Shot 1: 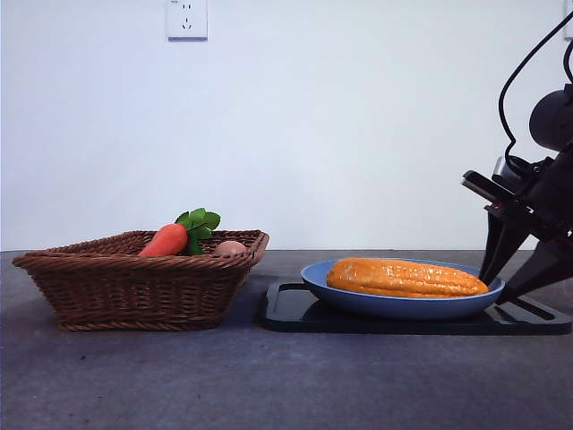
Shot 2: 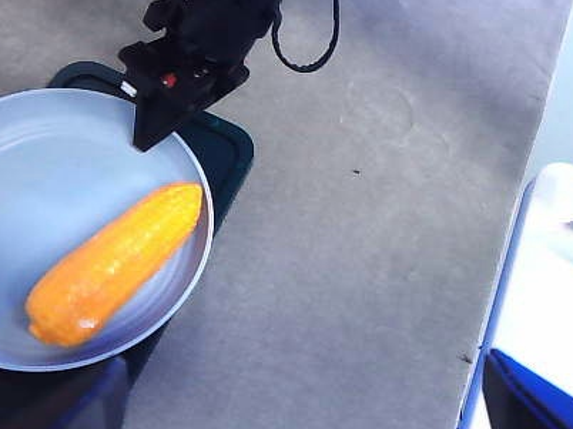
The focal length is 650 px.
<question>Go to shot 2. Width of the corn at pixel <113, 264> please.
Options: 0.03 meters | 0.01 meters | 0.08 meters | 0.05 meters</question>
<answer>0.05 meters</answer>
